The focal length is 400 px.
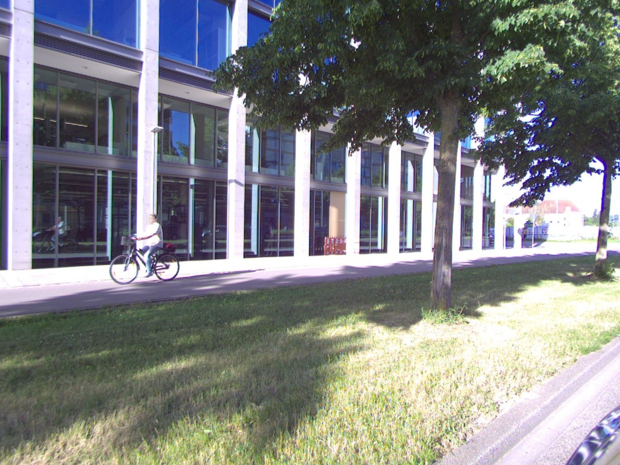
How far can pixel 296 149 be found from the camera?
19.0 metres

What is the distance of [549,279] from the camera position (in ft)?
40.4

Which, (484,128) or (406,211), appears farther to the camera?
(406,211)

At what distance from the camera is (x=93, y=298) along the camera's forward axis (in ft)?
25.3

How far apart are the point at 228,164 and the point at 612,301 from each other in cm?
1298

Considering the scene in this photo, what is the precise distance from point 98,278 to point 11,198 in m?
3.77

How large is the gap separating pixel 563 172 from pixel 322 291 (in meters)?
11.7

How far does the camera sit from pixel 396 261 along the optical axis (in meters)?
18.0

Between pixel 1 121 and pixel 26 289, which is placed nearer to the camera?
pixel 26 289

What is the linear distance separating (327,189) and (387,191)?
17.6 ft

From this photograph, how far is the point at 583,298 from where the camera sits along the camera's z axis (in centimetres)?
855

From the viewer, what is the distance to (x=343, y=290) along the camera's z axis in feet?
30.1

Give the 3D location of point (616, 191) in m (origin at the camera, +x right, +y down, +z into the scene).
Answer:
(9.83, -1.30, 13.40)

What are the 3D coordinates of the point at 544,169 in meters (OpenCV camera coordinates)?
(7.77, -2.02, 13.67)

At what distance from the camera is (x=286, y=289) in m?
9.66

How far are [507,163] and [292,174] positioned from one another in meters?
10.1

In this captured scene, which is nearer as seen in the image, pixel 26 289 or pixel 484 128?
pixel 26 289

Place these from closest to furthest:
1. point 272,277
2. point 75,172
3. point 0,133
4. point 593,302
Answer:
point 593,302 < point 272,277 < point 0,133 < point 75,172

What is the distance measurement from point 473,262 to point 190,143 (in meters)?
14.3

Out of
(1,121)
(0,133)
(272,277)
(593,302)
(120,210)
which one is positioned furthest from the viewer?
(120,210)

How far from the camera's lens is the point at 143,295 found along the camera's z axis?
8090mm

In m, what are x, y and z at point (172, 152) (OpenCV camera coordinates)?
(-13.72, -7.70, 39.07)

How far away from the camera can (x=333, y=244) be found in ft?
74.9
